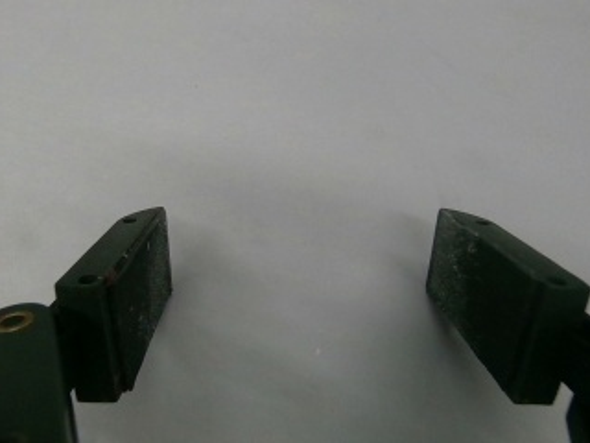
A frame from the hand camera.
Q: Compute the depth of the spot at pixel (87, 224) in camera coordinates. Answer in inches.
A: 5.7
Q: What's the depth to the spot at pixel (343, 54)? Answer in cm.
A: 18.5
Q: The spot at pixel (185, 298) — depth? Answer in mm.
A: 137
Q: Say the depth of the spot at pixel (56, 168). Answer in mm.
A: 151
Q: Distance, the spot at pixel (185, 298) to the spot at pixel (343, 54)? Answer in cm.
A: 12.9
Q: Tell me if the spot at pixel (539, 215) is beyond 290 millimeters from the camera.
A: No
